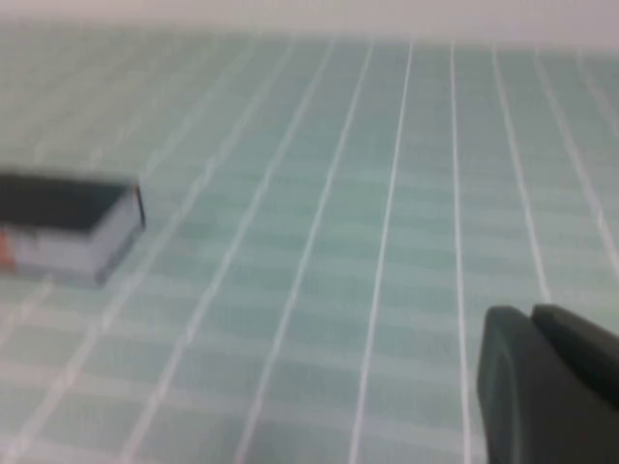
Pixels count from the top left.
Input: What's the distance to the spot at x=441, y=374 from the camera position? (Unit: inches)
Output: 12 inches
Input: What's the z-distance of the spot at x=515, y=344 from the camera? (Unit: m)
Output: 0.10 meters
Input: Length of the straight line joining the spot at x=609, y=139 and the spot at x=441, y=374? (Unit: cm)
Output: 35 centimeters
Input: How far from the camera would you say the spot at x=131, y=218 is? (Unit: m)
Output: 0.40 meters
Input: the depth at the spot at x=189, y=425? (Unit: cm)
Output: 28 centimeters
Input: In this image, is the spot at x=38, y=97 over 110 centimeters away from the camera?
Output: no
